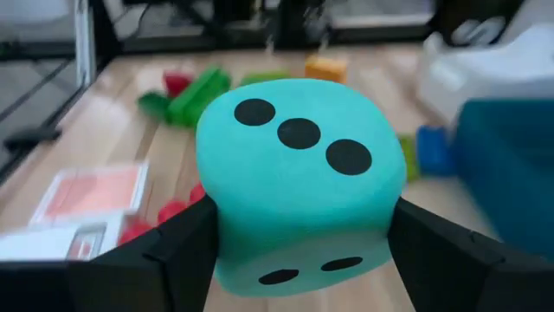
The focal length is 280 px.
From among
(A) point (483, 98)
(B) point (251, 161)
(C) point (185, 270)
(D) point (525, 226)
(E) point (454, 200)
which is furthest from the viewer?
(A) point (483, 98)

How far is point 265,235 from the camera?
3.40 inches

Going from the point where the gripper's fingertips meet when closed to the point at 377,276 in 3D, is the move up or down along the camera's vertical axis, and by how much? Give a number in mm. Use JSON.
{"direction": "down", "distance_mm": 74}

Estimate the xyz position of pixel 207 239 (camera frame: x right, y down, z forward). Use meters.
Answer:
(-0.021, 0.025, 0.085)

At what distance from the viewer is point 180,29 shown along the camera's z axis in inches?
24.10

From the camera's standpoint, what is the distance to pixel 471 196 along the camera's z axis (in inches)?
10.69

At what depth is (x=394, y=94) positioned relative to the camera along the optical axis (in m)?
0.429

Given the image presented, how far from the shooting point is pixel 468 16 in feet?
1.490

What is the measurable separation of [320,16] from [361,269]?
57.2 cm

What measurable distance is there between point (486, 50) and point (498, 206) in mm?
294

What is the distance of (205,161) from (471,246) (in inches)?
3.14

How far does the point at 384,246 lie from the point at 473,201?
0.732 feet

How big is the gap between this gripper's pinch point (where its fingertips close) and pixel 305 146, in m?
0.025

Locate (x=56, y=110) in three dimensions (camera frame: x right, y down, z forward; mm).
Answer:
(-326, -69, 412)

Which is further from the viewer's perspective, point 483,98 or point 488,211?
point 483,98

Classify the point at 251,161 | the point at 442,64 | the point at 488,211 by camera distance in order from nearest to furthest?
the point at 251,161 < the point at 488,211 < the point at 442,64

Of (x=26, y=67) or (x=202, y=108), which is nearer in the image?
(x=202, y=108)

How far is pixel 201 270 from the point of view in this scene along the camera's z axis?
8.1 centimetres

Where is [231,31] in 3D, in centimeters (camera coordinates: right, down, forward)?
(-9.3, -25.6, 57.3)

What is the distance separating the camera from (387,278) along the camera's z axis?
21.7 cm

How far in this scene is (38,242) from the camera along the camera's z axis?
224 millimetres

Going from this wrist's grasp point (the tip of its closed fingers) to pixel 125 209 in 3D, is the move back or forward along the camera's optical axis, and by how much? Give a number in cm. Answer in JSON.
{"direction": "forward", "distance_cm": 13.9}

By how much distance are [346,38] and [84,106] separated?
48.6 cm

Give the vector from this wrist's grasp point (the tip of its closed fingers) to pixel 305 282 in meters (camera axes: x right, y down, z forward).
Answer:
(0.001, 0.035, 0.010)

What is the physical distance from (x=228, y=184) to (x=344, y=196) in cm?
3.7

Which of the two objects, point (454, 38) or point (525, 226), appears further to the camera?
point (454, 38)

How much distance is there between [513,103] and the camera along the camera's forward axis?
0.275 meters
